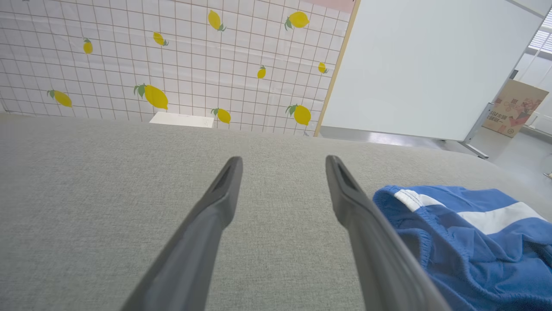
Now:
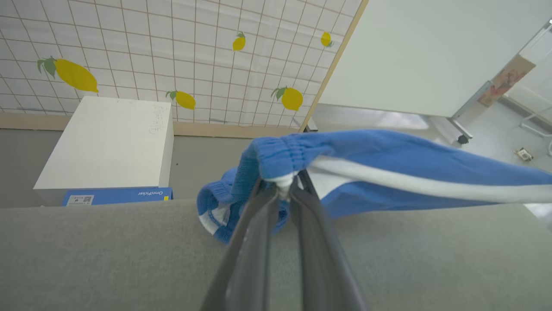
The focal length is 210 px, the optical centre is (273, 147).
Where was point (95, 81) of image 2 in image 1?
[167, 101]
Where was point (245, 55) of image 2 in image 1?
[266, 81]
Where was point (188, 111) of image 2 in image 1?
[225, 124]
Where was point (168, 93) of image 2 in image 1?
[212, 110]
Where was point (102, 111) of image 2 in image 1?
[169, 120]
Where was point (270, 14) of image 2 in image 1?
[281, 53]
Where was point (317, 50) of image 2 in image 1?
[316, 75]
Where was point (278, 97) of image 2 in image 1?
[291, 113]
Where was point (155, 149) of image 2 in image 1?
hidden
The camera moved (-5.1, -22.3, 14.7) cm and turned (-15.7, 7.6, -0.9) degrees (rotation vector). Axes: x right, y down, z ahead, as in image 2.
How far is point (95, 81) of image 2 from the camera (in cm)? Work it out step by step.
Match in image 1: (167, 101)
Lens distortion: small
Without the rotation = (167, 101) rotated by (15.7, -7.6, 0.9) degrees = (115, 25)
Parallax in y = 25 - 81 = -56 px
Pixels from centre = 25 - 147 = -122 px
Depth = (focal length * move down - pixels from centre * move ahead) / parallax = (210 * (-22.3) - (-122) * 14.7) / (-56) = (-4683 - (-1793.4)) / (-56) = -2889.6 / (-56) = 51.6 cm
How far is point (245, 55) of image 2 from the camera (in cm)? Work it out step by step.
Match in image 1: (266, 81)
Lens distortion: small
Without the rotation = (266, 81) rotated by (15.7, -7.6, 0.9) degrees = (236, 8)
Parallax in y = 8 - 55 = -47 px
Pixels from centre = 8 - 147 = -139 px
Depth = (focal length * move down - pixels from centre * move ahead) / parallax = (210 * (-22.3) - (-139) * 14.7) / (-47) = (-4683 - (-2043.3)) / (-47) = -2639.7 / (-47) = 56.2 cm
